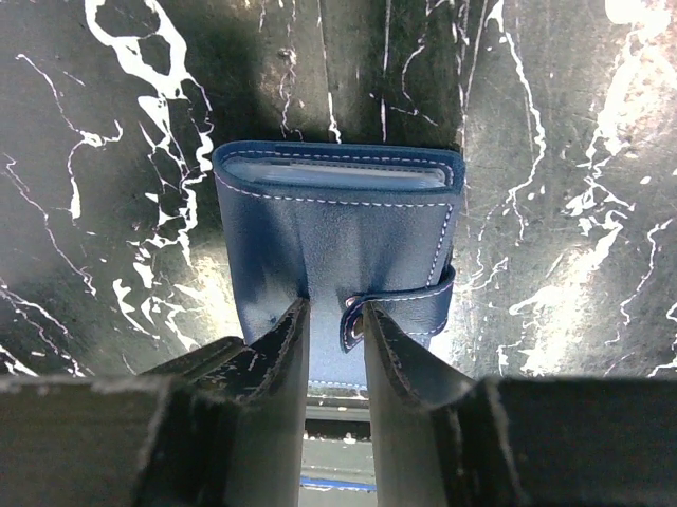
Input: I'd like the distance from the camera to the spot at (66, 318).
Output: 20.1 cm from the camera.
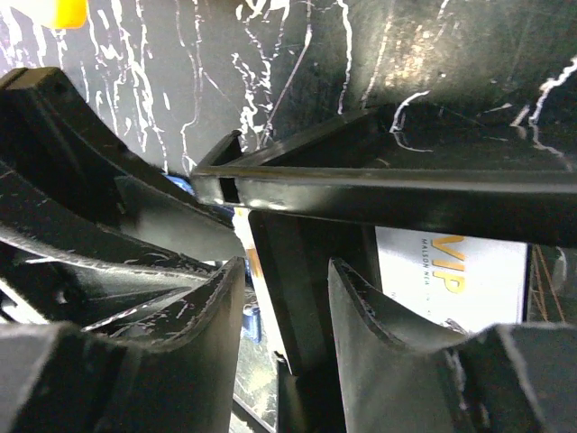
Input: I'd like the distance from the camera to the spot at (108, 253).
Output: 12.4 cm from the camera.
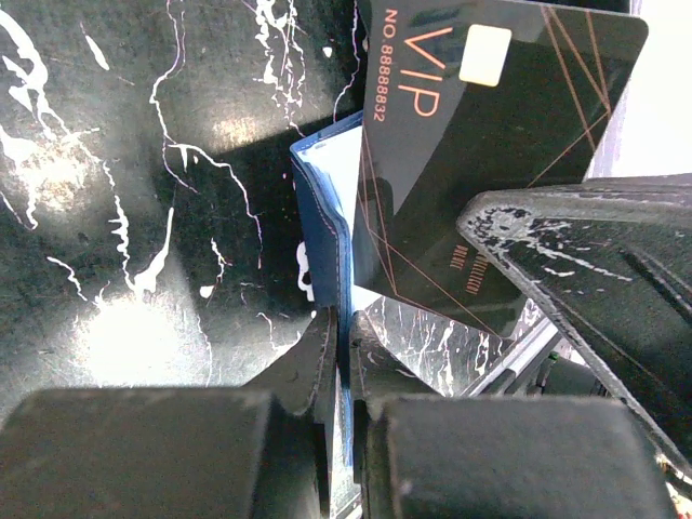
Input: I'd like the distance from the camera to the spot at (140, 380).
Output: 17.0 cm from the camera.
